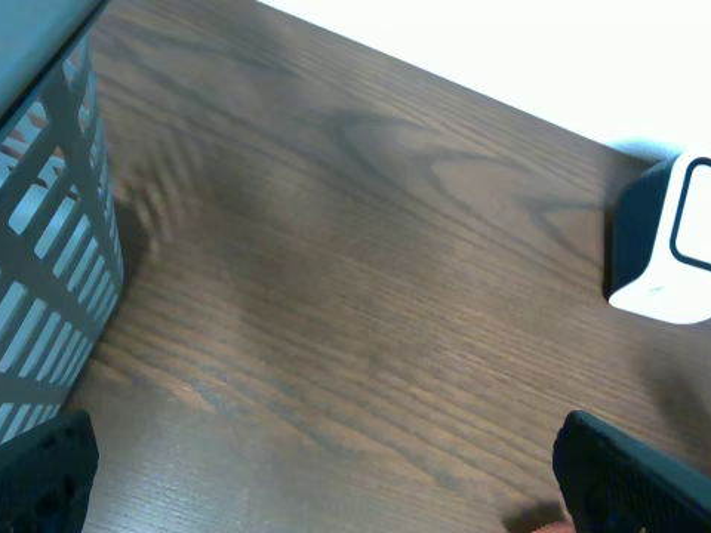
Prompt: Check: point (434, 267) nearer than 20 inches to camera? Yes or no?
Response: Yes

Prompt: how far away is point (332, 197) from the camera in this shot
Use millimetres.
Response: 399

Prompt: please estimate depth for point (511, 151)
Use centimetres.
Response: 46.3

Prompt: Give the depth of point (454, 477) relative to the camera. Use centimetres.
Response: 35.0

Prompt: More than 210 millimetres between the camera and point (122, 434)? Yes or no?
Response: Yes

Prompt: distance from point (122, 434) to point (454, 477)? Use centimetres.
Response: 23.2

